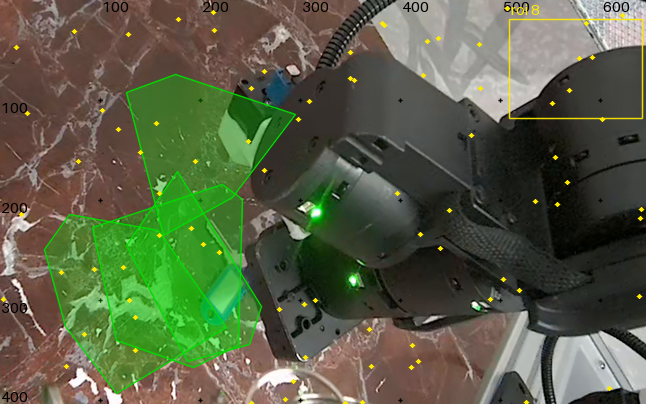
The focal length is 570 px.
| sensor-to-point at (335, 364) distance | 0.461 meters |
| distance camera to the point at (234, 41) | 0.515 meters |
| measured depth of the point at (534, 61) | 0.705 meters |
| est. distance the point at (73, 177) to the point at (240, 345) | 0.160 meters |
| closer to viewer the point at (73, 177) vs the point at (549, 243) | the point at (549, 243) |
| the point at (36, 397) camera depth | 0.293 meters |
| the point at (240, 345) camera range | 0.403 meters |
